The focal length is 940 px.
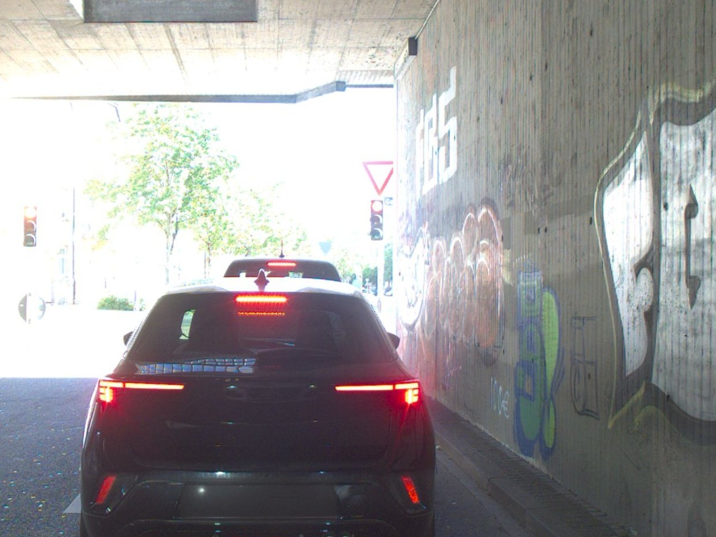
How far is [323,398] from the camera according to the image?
4.36m

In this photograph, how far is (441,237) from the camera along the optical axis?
38.9ft

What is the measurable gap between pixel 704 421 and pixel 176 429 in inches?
104

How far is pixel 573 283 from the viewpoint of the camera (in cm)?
691

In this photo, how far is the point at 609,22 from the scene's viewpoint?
6.25 m

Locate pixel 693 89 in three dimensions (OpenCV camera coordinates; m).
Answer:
(1.75, -0.89, 5.03)

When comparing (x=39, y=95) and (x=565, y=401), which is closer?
(x=565, y=401)

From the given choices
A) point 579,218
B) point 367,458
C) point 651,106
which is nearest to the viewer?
point 367,458

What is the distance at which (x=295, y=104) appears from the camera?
17667 millimetres

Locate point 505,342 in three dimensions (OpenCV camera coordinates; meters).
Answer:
(1.37, 0.65, 8.78)

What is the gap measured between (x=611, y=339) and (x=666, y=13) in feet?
6.40

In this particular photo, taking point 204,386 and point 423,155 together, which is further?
point 423,155

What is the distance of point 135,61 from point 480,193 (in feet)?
23.2

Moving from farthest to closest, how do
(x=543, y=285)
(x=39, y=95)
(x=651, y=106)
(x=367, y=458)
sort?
(x=39, y=95)
(x=543, y=285)
(x=651, y=106)
(x=367, y=458)

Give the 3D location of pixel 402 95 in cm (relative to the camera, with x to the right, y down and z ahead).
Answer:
(72, -270, 1549)

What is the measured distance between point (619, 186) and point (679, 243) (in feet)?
2.79

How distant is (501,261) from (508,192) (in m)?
0.62

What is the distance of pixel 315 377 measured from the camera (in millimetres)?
4312

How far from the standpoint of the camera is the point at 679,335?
5.17 m

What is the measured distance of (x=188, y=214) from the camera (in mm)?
58573

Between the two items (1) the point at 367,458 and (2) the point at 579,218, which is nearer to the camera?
(1) the point at 367,458

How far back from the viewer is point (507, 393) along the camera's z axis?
8732 millimetres

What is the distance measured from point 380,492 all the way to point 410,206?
33.6 ft
